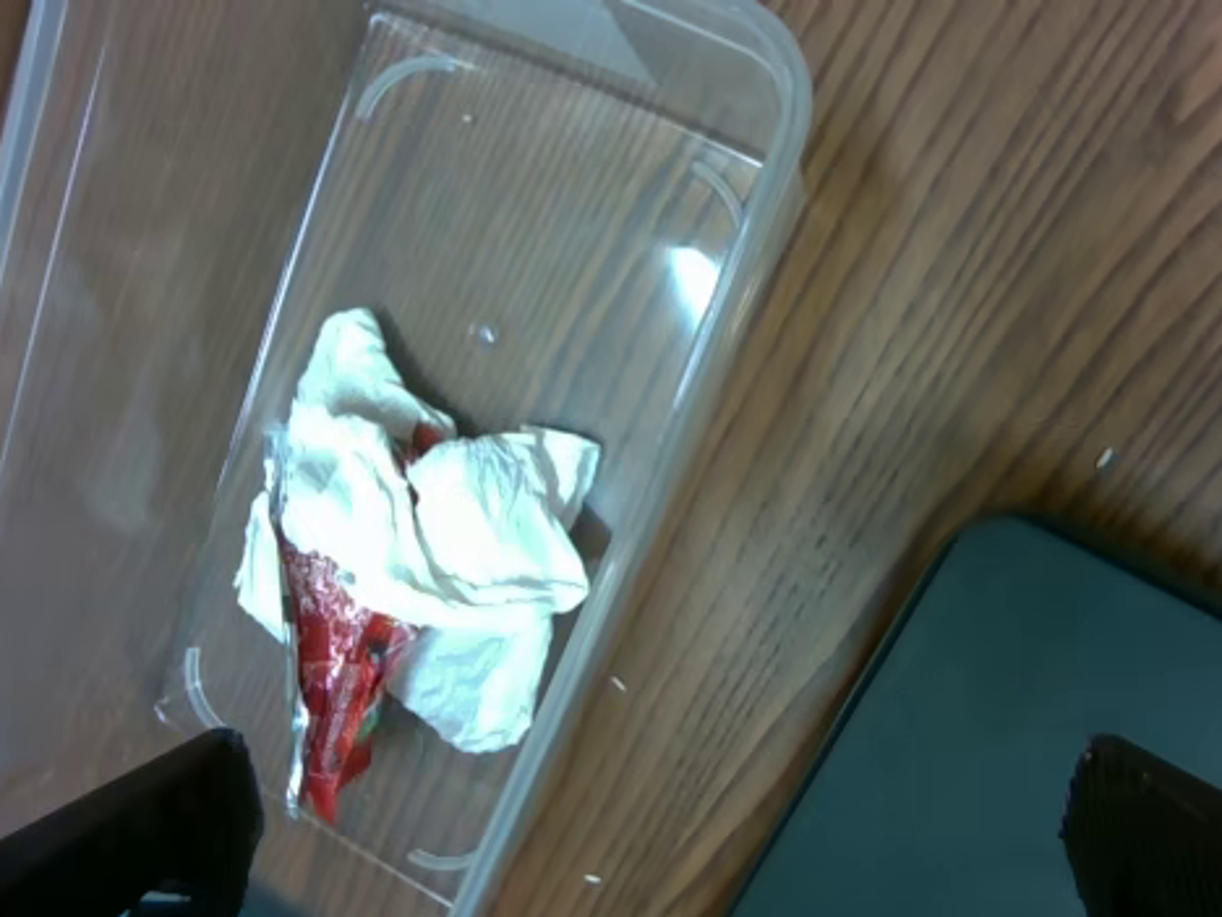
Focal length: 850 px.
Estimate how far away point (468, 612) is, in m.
0.26
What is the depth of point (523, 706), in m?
0.26
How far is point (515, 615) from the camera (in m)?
0.26
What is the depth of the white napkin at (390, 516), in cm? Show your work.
Real size ≈ 10.0 cm
Edge pixels: (285, 455), (556, 613)
Apparent size = √((556 - 285)² + (613 - 455)²) = 314 px
Distance = focal length × real size / apparent size = 850 × 10.0 / 314 = 27.1 cm
